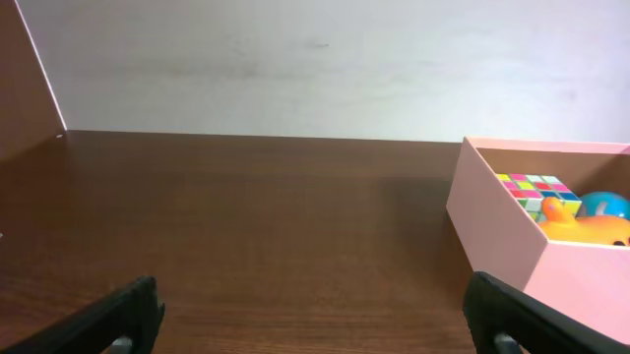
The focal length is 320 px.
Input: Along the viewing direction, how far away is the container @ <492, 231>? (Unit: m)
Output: Approx. 0.293 metres
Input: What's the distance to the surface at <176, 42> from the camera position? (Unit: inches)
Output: Approx. 21.7 inches
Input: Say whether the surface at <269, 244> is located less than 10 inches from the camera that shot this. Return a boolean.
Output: False
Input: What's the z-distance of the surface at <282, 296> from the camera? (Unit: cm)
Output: Approx. 29.9 centimetres
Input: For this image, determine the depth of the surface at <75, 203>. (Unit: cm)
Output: Approx. 42.6 centimetres
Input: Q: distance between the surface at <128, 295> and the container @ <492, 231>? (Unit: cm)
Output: Approx. 30.0 centimetres
